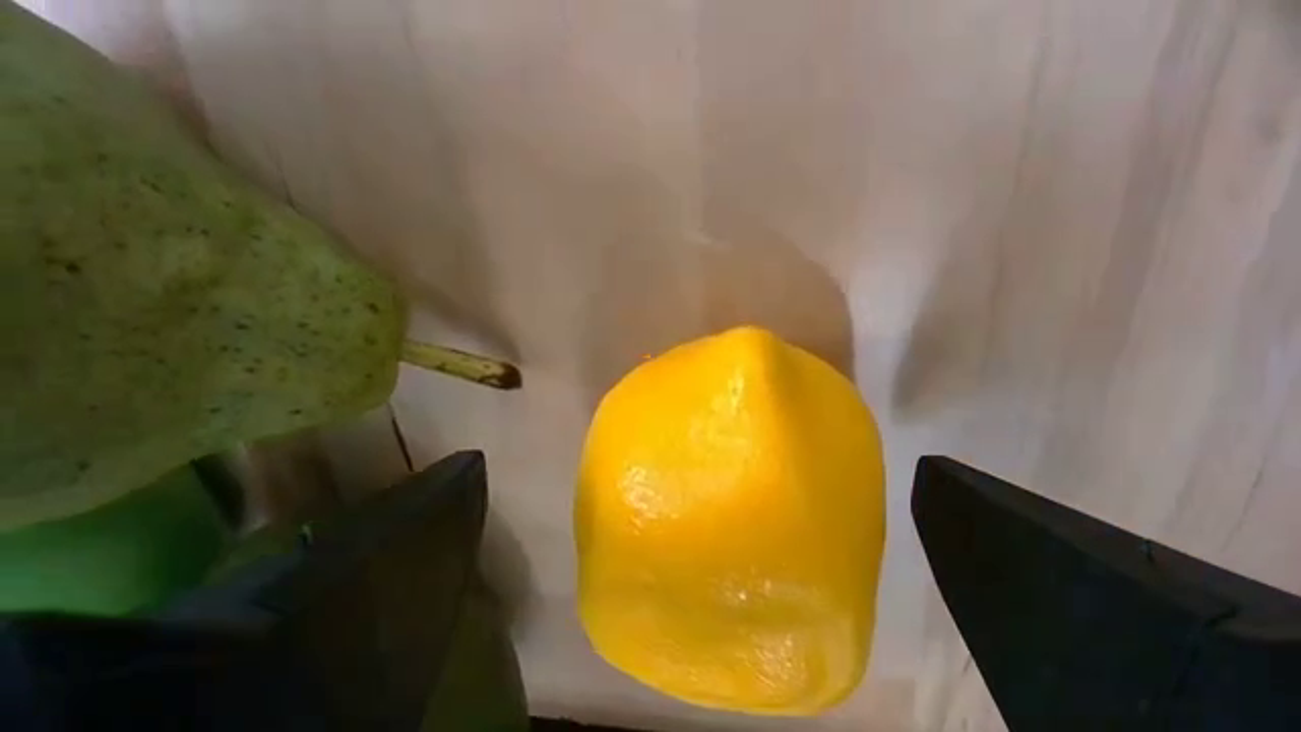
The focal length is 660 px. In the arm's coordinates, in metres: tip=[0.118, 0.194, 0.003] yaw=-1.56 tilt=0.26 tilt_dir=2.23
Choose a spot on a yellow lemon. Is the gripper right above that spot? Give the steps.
Yellow lemon: pixel (734, 517)
Spot straight below the gripper: (715, 485)
Offset right in the picture ≈ 0.004 m
Offset up in the picture ≈ 0.007 m (measured in the arm's xy plane; from this camera angle, the point appears below the landing spot)
Picture right, in the arm's axes = (cos(yaw), sin(yaw)) = (cos(-1.56), sin(-1.56)) = (0.011, -1.000)
Picture up, in the arm's axes = (-sin(yaw), cos(yaw)) = (1.000, 0.011)
Move = offset right * picture right + offset up * picture up = 0.004 * (0.011, -1.000) + 0.007 * (1.000, 0.011) = (0.007, -0.004) m
New position = tip + move = (0.118, 0.194) + (0.007, -0.004) = (0.125, 0.190) m
Distance to move = sqrt(0.007^2 + (-0.004)^2) = 0.008 m
Lined up (within 0.02 m)? 0.008 < 0.02, so yes
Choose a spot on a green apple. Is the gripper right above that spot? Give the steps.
Green apple: pixel (92, 560)
Spot straight below the gripper: (715, 485)
Offset right in the picture ≈ -0.093 m
Offset up in the picture ≈ -0.004 m
Picture right, in the arm's axes = (cos(yaw), sin(yaw)) = (cos(-1.56), sin(-1.56)) = (0.011, -1.000)
Picture up, in the arm's axes = (-sin(yaw), cos(yaw)) = (1.000, 0.011)
Move = offset right * picture right + offset up * picture up = -0.093 * (0.011, -1.000) + (-0.004) * (1.000, 0.011) = (-0.005, 0.093) m
New position = tip + move = (0.118, 0.194) + (-0.005, 0.093) = (0.113, 0.287) m
Distance to move = sqrt((-0.005)^2 + 0.093^2) = 0.093 m
Lined up (within 0.02 m)? 0.093 >= 0.02, so no
